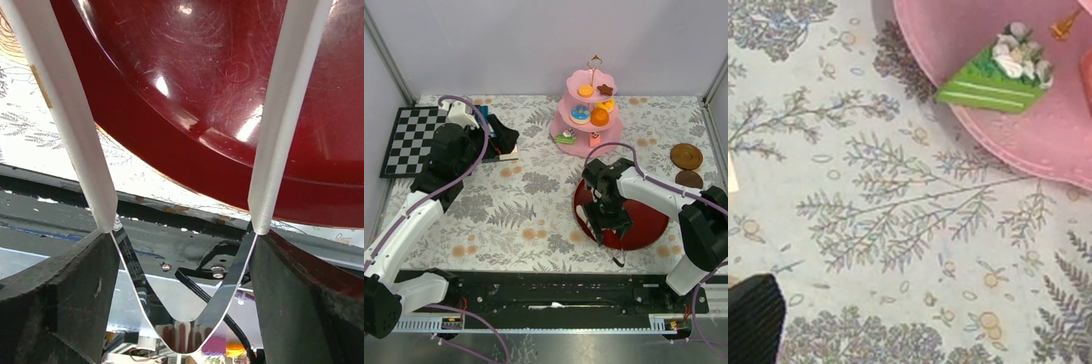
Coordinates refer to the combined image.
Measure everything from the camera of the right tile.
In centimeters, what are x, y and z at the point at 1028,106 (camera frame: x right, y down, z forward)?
(7.6, -4.8, 49.5)

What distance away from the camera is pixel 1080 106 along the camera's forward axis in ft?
1.744

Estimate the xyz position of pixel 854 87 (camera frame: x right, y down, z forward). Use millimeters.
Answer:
(-30, -55, 476)

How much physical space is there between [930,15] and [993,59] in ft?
0.200

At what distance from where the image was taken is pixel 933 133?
484 mm

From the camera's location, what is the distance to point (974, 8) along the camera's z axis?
0.525 m

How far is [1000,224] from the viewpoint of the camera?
477 mm

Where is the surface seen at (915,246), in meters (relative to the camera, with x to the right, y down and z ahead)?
(0.005, 0.036, 0.451)

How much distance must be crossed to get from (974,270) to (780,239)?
0.111m

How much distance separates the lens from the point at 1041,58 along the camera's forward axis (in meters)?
0.534

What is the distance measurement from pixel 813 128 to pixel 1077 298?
0.186 m

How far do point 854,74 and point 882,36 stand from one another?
36mm

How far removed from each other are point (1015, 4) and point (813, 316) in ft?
0.844

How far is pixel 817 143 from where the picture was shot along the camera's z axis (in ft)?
1.490

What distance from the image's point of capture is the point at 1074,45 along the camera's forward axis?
54.7cm

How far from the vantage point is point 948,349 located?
434mm

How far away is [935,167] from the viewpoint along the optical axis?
47.6 cm
